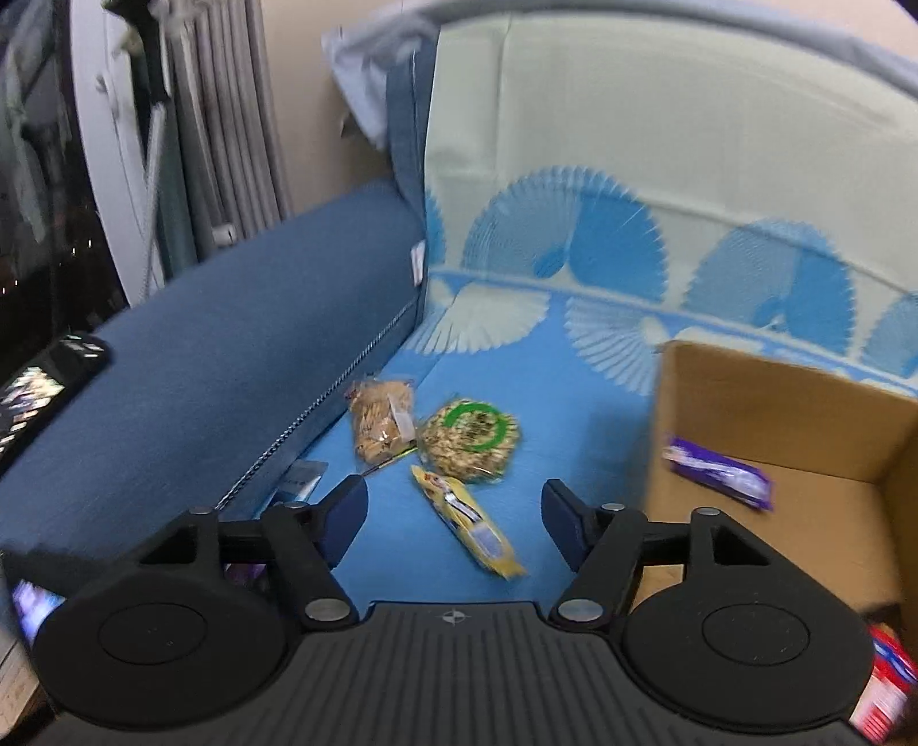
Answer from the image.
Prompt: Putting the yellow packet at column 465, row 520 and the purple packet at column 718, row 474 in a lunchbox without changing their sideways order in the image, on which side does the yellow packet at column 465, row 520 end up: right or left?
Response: Left

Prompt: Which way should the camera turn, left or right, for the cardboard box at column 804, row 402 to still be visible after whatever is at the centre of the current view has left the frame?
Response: Right

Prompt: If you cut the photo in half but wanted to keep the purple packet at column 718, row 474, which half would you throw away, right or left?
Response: Left

